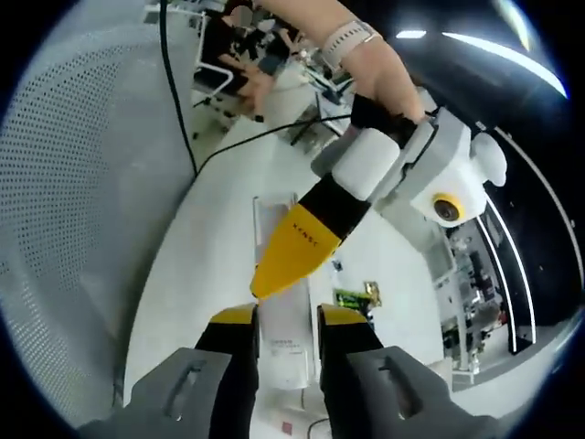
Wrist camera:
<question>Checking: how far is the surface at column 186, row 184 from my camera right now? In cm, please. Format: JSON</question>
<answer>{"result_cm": 24.6}</answer>
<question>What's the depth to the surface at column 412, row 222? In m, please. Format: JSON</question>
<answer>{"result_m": 2.249}</answer>
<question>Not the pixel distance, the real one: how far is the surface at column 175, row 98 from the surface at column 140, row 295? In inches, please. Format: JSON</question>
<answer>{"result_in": 7.9}</answer>
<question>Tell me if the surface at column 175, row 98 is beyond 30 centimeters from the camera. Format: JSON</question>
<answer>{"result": false}</answer>
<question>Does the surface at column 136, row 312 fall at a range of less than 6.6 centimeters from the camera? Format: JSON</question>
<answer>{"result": false}</answer>
